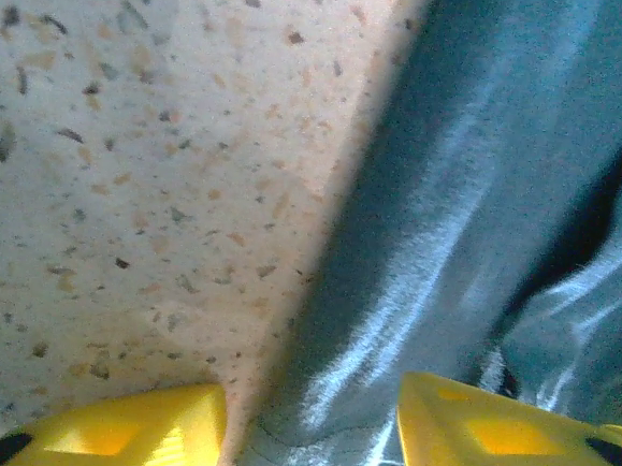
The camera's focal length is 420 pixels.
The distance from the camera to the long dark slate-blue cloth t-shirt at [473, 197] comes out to 88 mm.
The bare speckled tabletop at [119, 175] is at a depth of 57 mm.
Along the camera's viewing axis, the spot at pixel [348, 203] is 77 mm out.
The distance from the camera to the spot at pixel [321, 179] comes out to 72 mm.
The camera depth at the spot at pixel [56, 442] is 61 mm.
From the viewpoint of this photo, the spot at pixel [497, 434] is 71 mm away.
